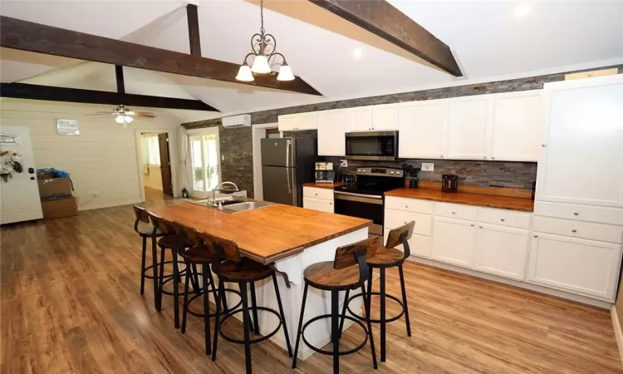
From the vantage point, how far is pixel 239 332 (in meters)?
2.40

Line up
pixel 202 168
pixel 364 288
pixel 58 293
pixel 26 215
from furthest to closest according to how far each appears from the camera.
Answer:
pixel 202 168
pixel 26 215
pixel 58 293
pixel 364 288

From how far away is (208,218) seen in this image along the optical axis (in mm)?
2670

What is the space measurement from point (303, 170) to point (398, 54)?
2.28 m

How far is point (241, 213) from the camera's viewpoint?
111 inches

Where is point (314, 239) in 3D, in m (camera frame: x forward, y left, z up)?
(1.98, -0.02, -0.36)

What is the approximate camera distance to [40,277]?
11.5 feet

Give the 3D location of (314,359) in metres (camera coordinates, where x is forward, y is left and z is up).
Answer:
(2.08, -0.02, -1.23)

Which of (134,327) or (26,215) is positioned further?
(26,215)

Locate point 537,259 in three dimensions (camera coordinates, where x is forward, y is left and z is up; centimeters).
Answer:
(280, -217, -70)

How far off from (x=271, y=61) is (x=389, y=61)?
1.69 meters

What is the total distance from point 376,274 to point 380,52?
2607 mm

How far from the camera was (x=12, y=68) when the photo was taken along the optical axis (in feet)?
13.0

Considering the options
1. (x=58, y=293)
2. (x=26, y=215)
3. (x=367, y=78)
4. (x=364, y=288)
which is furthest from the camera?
(x=26, y=215)

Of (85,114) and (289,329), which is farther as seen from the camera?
(85,114)

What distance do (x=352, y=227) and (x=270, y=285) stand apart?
2.56 ft

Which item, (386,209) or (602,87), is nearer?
(602,87)

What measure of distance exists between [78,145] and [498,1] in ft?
28.5

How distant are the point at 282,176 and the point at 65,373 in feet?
11.5

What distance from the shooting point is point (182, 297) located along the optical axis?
3.05m

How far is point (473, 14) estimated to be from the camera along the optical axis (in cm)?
256

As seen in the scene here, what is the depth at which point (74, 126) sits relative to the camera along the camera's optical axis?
23.1 ft

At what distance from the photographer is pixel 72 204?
6.73 m
